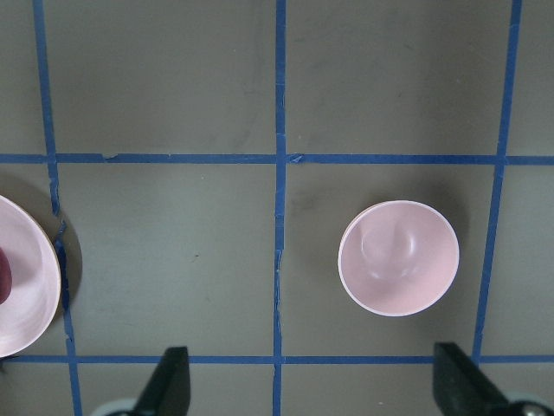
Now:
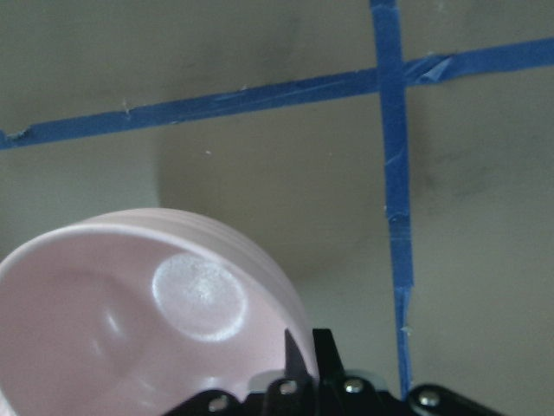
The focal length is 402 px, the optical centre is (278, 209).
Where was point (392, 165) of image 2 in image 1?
[278, 193]
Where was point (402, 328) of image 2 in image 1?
[278, 271]
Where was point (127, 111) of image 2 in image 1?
[169, 155]
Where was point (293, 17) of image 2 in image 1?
[246, 131]
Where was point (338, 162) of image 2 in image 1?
[257, 189]
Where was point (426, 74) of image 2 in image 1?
[293, 160]
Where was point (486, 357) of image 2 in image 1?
[314, 288]
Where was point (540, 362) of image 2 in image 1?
[336, 291]
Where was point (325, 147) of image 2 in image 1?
[253, 182]
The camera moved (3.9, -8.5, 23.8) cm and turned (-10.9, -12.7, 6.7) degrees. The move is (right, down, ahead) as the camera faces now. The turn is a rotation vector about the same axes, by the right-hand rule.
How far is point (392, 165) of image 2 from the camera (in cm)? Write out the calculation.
Same point in image 1: (278, 193)
Lens distortion: small
Without the rotation = (278, 193) rotated by (10.9, 12.7, -6.7) degrees = (363, 108)
Shift in y = 108 - 165 = -57 px
Pixels from centre = 108 - 209 = -101 px
Depth = (focal length · move down - pixels from centre · move ahead) / shift = (402 · (-8.5) - (-101) · 23.8) / (-57) = (-3417 - (-2403.8)) / (-57) = -1013.2 / (-57) = 17.8 cm
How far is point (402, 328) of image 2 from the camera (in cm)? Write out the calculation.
Same point in image 1: (278, 271)
Lens distortion: small
Without the rotation = (278, 271) rotated by (10.9, 12.7, -6.7) degrees = (371, 189)
Shift in y = 189 - 328 = -139 px
Pixels from centre = 189 - 209 = -20 px
Depth = (focal length · move down - pixels from centre · move ahead) / shift = (402 · (-8.5) - (-20) · 23.8) / (-139) = (-3417 - (-476)) / (-139) = -2941 / (-139) = 21.2 cm
